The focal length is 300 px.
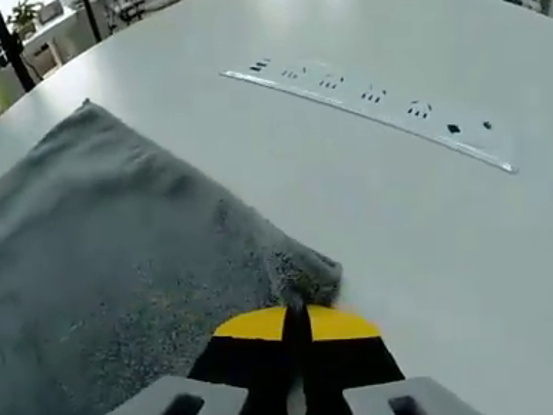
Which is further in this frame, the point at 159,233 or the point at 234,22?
the point at 234,22

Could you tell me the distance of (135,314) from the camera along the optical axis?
0.448ft

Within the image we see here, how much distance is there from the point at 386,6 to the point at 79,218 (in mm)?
501

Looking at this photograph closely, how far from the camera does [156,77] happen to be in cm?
31.9

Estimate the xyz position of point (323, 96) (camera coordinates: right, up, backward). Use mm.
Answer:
(39, 93, -243)

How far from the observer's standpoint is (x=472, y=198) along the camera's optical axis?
0.16 meters

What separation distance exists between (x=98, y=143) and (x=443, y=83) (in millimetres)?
321

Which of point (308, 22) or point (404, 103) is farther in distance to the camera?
point (308, 22)

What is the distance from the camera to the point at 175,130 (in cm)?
24.4

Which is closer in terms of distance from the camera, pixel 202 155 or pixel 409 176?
pixel 409 176

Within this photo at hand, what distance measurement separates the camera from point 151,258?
156mm

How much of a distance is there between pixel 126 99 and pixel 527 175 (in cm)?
39.0

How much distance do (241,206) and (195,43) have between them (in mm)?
321

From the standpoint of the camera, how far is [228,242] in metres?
0.15

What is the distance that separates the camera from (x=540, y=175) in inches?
6.20

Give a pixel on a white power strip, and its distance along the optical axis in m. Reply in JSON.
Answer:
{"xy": [374, 103], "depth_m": 0.228}

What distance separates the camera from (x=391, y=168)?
0.18 metres

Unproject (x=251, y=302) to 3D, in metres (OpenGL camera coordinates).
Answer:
(-0.011, -0.043, -0.133)
